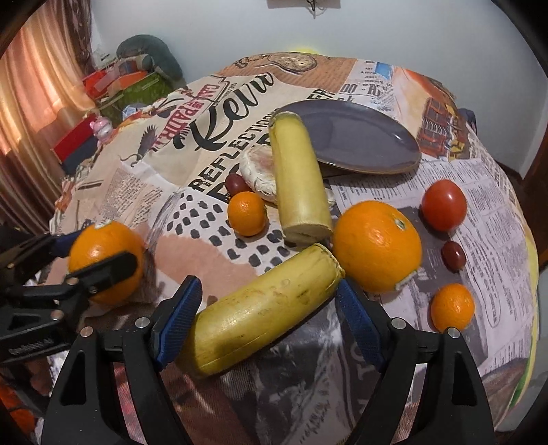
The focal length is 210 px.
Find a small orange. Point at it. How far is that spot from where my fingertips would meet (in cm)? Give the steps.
Where the fingertips would meet: at (269, 285), depth: about 12.9 cm
Small orange: at (246, 206), depth: about 15.4 cm
Forward = object depth - fingertip depth = 15.4 - 12.9 = 2.5 cm
Right of the fingertips: about -1.6 cm
Down from the fingertips: about -5.2 cm
Straight-line distance = sqrt(forward^2 + right^2 + down^2) = sqrt(2.5^2 + (-1.6)^2 + (-5.2)^2) = 6.0 cm
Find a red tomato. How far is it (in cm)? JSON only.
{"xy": [444, 201], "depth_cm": 13.2}
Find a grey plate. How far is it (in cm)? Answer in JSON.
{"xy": [351, 136], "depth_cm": 23.7}
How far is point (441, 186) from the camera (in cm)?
13.6
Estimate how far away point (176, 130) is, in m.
0.297
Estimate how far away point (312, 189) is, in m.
0.139
